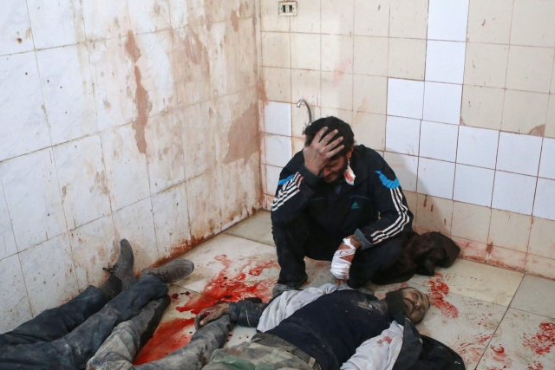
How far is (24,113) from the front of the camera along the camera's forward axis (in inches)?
112

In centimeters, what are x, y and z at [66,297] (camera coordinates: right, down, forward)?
(-113, 60, 321)

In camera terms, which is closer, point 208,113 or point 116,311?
point 116,311

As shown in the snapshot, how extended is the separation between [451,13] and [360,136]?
3.07 ft

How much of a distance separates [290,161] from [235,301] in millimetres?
815

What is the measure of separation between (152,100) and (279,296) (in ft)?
4.50

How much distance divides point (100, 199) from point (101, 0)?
1039 mm

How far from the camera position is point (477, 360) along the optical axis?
2.71 meters

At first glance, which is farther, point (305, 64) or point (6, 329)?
point (305, 64)

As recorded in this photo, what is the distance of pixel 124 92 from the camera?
329cm

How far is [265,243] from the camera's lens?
398cm

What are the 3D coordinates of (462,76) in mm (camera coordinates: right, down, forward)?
(1044, -610, 3361)

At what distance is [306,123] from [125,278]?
1581mm

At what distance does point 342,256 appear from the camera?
3124 millimetres

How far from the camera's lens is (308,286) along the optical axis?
3436 mm

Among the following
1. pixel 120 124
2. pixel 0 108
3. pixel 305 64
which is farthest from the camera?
pixel 305 64

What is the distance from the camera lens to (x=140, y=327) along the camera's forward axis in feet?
9.40

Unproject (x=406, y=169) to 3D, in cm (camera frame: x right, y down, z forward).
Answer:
(81, -10, 374)

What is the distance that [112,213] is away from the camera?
3.37 metres

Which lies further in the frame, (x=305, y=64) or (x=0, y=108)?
(x=305, y=64)

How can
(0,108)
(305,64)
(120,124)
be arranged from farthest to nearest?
(305,64) > (120,124) > (0,108)

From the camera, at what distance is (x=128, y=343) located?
2.71 m

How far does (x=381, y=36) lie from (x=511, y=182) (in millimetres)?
1137
